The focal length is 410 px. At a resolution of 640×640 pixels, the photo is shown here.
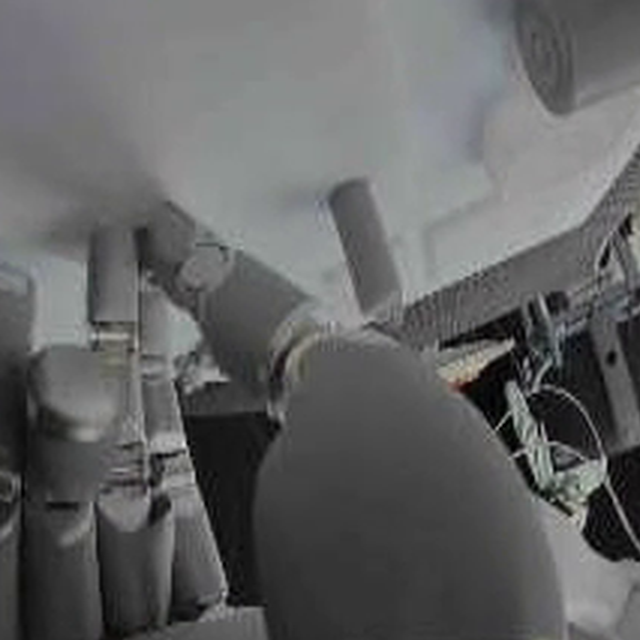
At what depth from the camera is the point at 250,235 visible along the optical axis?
0.493 ft

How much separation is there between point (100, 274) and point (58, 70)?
52 millimetres

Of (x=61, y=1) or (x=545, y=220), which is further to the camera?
(x=545, y=220)

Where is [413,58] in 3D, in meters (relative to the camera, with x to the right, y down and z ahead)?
(0.031, -0.064, 0.116)

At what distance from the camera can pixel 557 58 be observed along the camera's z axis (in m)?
0.096

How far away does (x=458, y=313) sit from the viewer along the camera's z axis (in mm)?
561

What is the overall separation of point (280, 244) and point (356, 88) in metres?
0.071

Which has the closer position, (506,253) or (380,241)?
(380,241)

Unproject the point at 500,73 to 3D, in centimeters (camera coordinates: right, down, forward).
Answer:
(6.8, -7.2, 13.5)

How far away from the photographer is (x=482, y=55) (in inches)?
4.87

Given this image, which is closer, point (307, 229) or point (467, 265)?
point (307, 229)

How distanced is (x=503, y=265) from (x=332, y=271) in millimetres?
250

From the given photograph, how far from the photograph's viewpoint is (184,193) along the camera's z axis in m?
0.113

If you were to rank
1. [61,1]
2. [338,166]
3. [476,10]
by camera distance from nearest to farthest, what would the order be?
[61,1]
[476,10]
[338,166]

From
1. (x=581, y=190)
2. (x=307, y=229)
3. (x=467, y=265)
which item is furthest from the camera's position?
(x=467, y=265)

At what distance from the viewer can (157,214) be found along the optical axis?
0.111m

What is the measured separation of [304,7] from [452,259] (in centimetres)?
25.7

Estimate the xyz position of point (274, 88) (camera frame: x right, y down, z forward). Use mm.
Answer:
(-9, -45, 93)

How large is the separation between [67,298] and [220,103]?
4.29 inches

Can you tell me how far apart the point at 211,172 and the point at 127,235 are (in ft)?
0.099

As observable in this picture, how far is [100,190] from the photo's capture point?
9.5 centimetres

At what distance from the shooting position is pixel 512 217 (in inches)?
10.29

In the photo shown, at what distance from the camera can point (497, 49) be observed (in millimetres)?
123
